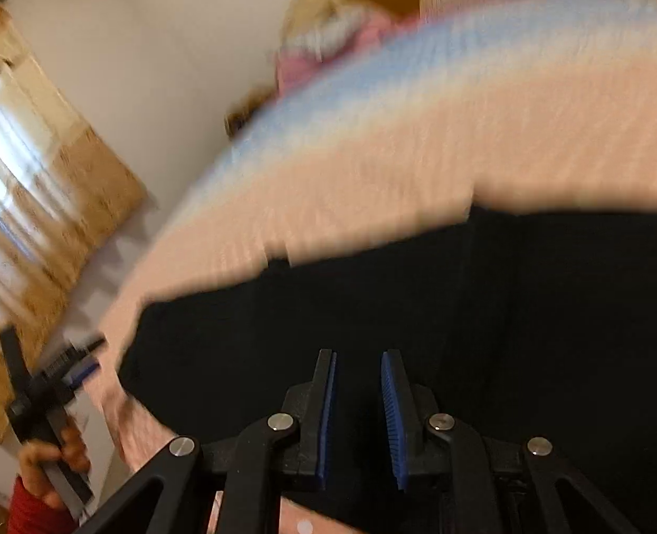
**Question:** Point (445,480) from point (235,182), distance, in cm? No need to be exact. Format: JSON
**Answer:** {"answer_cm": 62}

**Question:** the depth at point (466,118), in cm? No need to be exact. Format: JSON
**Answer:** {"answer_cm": 24}

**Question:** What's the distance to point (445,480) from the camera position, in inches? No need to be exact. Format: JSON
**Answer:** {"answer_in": 2}

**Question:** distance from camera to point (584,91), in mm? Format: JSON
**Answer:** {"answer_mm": 168}

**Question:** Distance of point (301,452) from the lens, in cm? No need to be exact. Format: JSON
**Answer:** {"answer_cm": 7}

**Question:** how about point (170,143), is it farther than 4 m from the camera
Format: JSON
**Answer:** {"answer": false}

